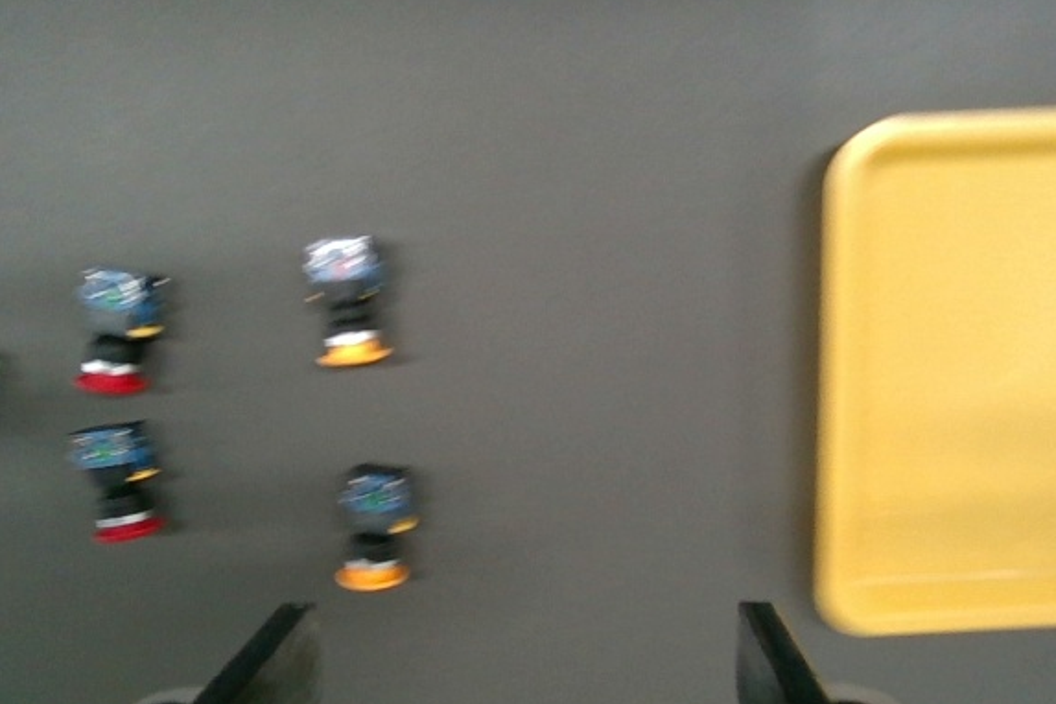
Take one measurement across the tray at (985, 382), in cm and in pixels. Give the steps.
Real size: about 33.3 cm
Opposite edges: (981, 113), (981, 627)
Apparent size = 627 - 113 = 514 px
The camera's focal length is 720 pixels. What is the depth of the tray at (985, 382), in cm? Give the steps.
Depth = focal length * real size / apparent size = 720 * 33.3 / 514 = 46.6 cm
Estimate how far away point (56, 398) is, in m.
0.477
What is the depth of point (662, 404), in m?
0.476
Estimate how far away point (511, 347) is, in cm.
47.0
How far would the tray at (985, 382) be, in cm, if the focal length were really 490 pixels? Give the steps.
Depth = focal length * real size / apparent size = 490 * 33.3 / 514 = 31.7 cm
